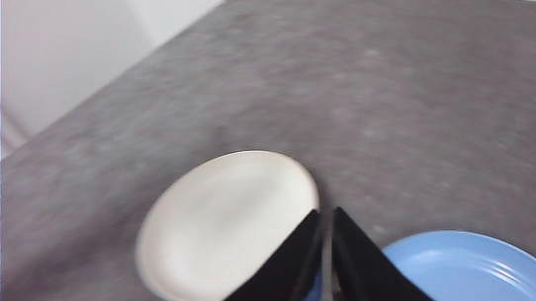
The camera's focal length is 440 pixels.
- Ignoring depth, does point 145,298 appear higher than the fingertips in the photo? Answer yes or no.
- No.
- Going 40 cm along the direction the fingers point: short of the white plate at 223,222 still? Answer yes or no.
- No.
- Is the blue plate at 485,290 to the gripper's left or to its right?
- Right.
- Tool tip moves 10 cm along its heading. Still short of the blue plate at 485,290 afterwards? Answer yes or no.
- Yes.
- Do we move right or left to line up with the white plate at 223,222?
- Left.
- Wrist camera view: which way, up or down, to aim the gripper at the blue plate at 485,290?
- Down.
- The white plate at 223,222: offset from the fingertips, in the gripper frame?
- 11.6 cm to the left / 22.6 cm down / 32.9 cm forward.
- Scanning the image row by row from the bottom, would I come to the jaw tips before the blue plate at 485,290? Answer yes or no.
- No.
